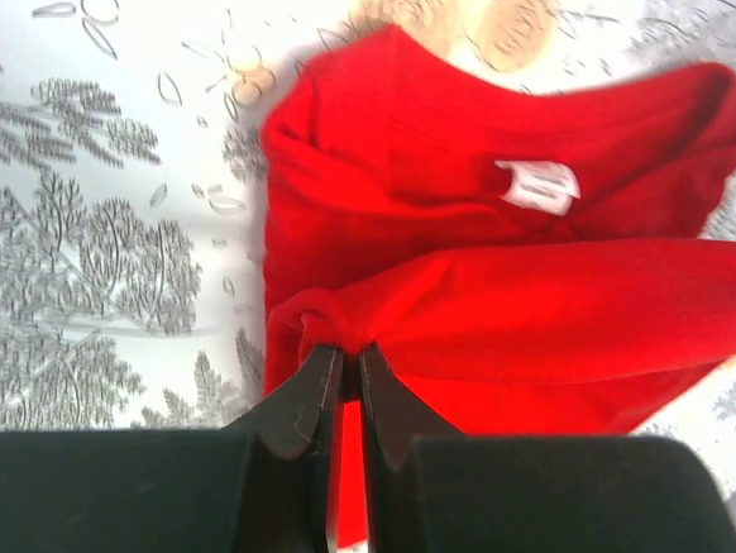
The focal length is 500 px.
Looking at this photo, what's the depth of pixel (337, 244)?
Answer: 6.7 inches
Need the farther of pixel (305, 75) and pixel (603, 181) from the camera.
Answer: Pixel (603, 181)
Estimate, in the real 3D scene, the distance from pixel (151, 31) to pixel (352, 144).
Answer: 2.5 inches
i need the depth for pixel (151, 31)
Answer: 5.0 inches
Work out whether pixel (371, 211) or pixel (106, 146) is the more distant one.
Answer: Pixel (371, 211)
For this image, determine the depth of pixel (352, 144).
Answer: 6.1 inches
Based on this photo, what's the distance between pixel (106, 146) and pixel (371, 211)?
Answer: 3.2 inches
